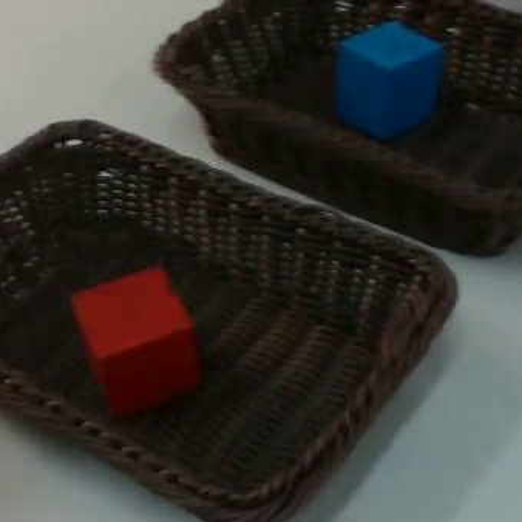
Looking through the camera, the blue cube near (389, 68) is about 602 mm away.
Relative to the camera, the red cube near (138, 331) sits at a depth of 467 mm.
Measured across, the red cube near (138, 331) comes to 53 mm.
